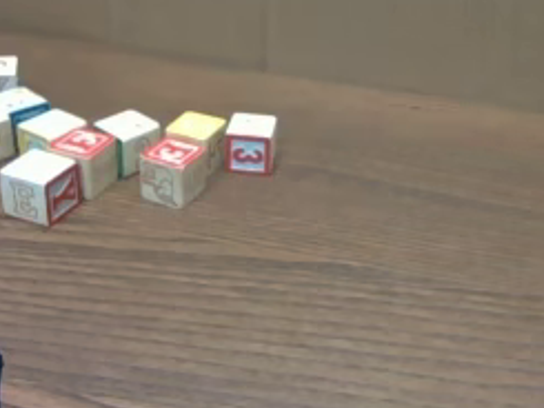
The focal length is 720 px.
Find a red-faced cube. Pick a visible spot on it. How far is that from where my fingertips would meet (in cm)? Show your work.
Where the fingertips would meet: at (380, 381), depth ≈ 9.5 cm
Red-faced cube: at (252, 127), depth ≈ 47.5 cm
Forward = object depth - fingertip depth = 47.5 - 9.5 = 38.0 cm
Right of the fingertips ≈ -8.5 cm
Down from the fingertips ≈ -2.8 cm
Total distance = √(forward² + right² + down²) = √(38.0² + (-8.5)² + (-2.8)²) = 39.0 cm
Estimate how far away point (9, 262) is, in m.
0.38
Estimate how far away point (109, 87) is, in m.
0.58
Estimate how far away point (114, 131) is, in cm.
45.3
